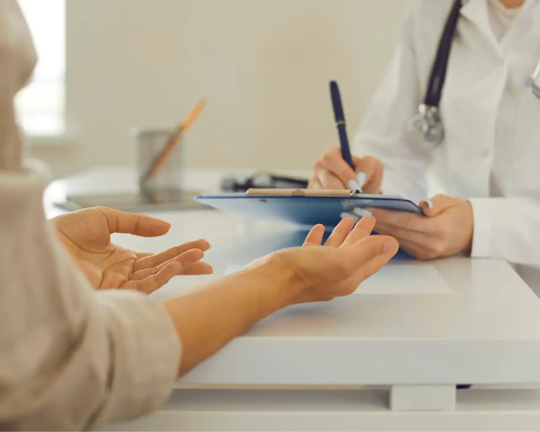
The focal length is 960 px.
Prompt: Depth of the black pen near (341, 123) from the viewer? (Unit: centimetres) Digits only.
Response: 111.5

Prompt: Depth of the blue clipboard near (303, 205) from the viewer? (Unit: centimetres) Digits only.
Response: 93.8

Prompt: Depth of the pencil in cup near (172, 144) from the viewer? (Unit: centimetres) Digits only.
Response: 140.2

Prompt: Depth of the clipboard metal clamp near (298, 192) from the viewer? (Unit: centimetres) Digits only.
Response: 91.8

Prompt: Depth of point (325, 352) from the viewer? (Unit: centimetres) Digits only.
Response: 74.4

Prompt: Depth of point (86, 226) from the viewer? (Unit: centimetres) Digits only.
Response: 85.7

